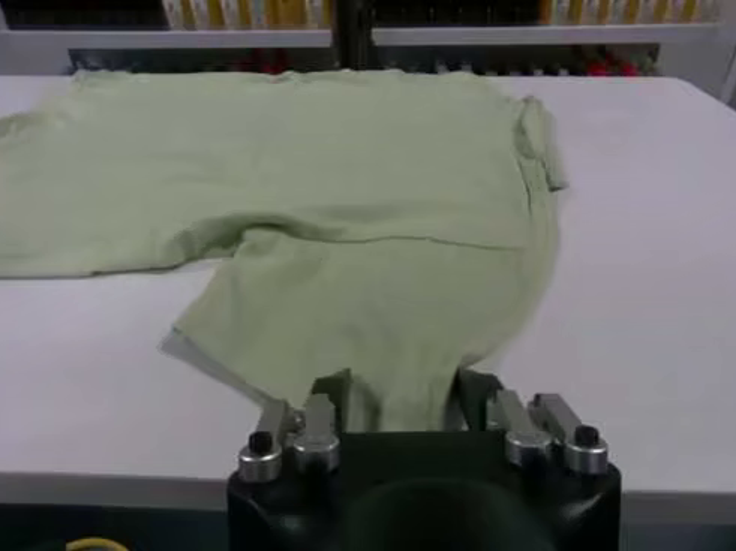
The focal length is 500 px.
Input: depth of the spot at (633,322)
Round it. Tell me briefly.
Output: Seen from the camera, the spot at (633,322) lies at a depth of 12 inches.
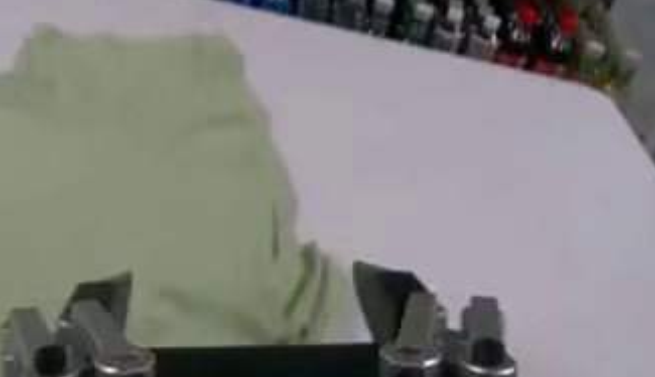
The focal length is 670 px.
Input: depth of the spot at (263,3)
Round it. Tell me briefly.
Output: Seen from the camera, the spot at (263,3) lies at a depth of 53 inches.
